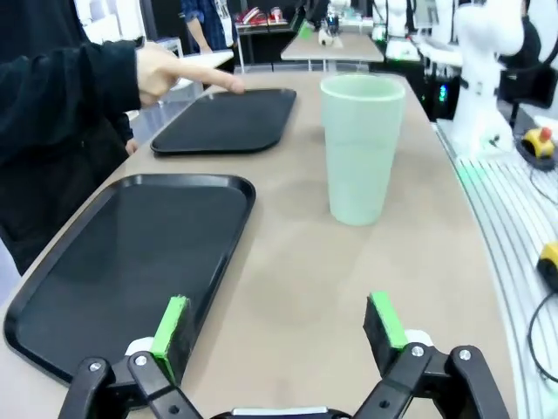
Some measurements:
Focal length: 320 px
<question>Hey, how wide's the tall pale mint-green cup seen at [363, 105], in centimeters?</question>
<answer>7.4 centimeters.</answer>
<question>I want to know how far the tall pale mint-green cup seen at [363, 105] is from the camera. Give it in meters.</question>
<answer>0.272 meters.</answer>
